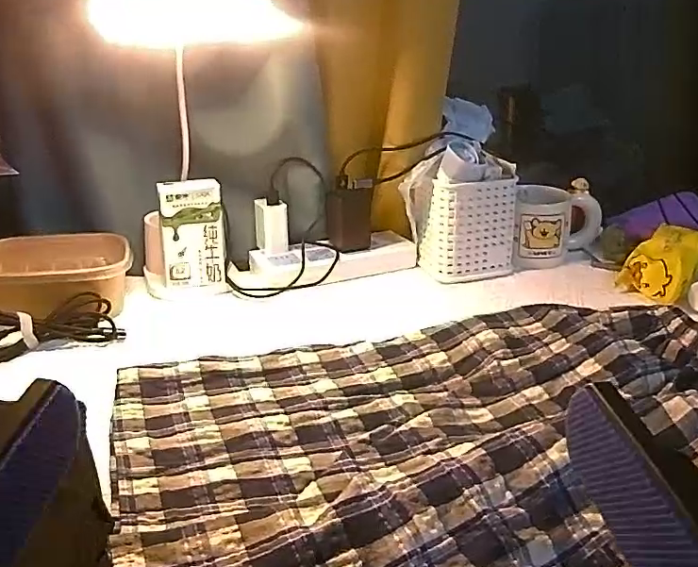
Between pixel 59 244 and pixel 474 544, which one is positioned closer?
pixel 474 544

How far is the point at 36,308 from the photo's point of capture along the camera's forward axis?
1.588 ft

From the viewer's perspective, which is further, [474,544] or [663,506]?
[474,544]

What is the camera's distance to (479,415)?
399mm

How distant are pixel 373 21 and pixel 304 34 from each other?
98 millimetres

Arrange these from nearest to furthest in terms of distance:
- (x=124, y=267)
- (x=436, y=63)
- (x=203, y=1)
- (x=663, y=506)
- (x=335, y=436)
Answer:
(x=663, y=506) → (x=335, y=436) → (x=203, y=1) → (x=124, y=267) → (x=436, y=63)

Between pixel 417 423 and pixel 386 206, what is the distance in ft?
1.16

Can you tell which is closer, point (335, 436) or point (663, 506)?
point (663, 506)

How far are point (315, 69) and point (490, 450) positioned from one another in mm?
418

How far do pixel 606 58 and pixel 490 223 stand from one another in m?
0.47

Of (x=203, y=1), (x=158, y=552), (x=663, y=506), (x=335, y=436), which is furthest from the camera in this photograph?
(x=203, y=1)

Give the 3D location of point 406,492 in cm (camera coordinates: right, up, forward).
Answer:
(2.9, -10.7, 27.9)

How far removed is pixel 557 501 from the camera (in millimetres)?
281

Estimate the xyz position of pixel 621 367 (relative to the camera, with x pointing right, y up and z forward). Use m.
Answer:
(0.205, -0.067, 0.400)

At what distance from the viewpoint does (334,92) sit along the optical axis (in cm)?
61.6

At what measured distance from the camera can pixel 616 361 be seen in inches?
15.97

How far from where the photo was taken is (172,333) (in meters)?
0.51

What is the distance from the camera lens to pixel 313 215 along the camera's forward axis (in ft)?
2.15

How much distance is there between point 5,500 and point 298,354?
0.41m

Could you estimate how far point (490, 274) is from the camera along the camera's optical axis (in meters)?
0.65

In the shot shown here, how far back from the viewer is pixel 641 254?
22.94 inches

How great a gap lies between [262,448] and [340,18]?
44.8 centimetres

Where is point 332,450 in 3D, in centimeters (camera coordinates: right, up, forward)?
(-1.0, -10.8, 36.3)
